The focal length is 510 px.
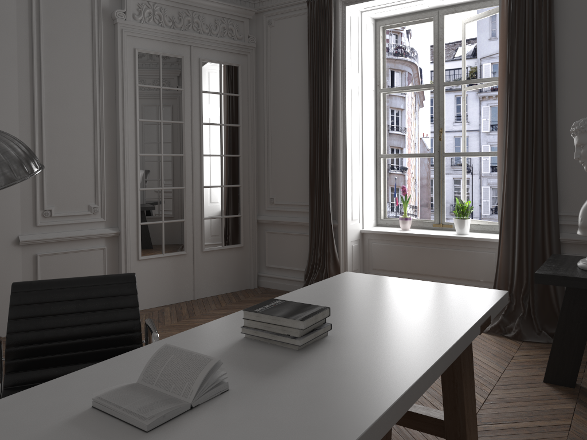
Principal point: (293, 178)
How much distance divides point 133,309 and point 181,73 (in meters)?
3.47

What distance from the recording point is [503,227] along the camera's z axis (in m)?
4.27

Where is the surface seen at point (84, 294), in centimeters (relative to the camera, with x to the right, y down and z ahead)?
(-85, 47, 206)

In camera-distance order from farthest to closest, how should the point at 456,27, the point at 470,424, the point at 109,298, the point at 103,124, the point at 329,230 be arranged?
the point at 456,27, the point at 329,230, the point at 103,124, the point at 470,424, the point at 109,298

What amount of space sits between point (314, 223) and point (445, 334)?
346cm

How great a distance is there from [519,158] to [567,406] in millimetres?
1965

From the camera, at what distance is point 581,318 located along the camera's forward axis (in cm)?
306

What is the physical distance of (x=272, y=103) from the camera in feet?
18.7

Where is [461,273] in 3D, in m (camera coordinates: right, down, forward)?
(1.63, 0.92, 4.91)

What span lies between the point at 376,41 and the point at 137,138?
111 inches

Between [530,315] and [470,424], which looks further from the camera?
[530,315]

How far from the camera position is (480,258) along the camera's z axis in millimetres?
4806

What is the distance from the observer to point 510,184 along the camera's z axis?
4.20 meters

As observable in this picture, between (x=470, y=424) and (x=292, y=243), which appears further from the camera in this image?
(x=292, y=243)

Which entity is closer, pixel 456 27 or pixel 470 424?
pixel 470 424

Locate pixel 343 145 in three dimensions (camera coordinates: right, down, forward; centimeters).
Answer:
(51, -34, 519)

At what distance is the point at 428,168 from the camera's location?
823 centimetres

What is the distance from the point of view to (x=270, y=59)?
5702 mm

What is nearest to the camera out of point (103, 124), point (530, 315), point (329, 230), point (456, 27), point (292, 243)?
point (530, 315)

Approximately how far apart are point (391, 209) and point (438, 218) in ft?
10.3

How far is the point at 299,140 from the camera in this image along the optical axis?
5.51 metres

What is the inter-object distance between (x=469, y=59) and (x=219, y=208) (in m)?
4.83

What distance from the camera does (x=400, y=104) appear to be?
8.38 m
